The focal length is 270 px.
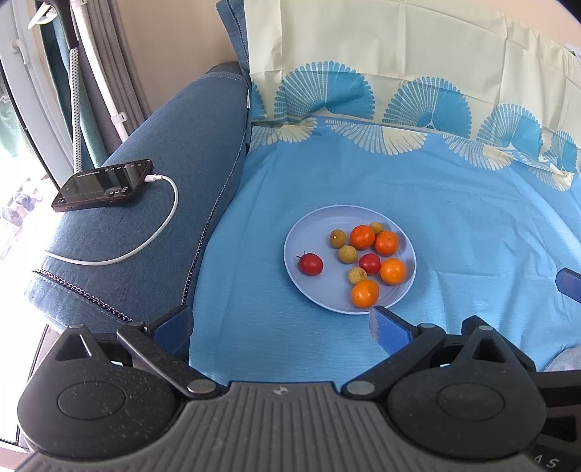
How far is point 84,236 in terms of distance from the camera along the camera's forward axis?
9.59 inches

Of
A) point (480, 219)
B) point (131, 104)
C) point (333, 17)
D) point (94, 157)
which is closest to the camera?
point (480, 219)

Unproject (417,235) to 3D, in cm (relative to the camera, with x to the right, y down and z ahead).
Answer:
(22.7, -1.3, 42.0)

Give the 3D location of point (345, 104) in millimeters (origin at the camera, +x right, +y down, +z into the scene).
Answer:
(156, -349, 607)

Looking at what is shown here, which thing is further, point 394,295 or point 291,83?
point 291,83

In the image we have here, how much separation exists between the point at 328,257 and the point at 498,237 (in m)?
0.345

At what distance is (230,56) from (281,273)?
754 millimetres

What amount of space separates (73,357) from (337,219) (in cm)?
41.0

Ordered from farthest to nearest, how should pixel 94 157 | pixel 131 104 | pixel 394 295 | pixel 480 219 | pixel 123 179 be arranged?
1. pixel 131 104
2. pixel 94 157
3. pixel 480 219
4. pixel 394 295
5. pixel 123 179

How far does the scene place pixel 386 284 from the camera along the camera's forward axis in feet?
1.179

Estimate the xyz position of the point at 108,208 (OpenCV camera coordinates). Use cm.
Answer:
(-20.9, -4.2, 27.3)

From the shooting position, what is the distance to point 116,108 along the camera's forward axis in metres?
0.595

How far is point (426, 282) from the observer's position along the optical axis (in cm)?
36.0

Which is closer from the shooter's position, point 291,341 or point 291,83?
point 291,341

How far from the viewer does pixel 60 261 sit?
0.220 m

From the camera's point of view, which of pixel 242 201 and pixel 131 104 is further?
pixel 131 104

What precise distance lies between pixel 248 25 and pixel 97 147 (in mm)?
569

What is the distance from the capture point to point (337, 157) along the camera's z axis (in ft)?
1.848

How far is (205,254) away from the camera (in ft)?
1.235

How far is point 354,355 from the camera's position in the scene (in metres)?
0.305

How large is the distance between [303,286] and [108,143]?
0.769 metres

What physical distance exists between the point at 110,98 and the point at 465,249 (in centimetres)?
92.0

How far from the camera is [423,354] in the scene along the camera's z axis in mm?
73
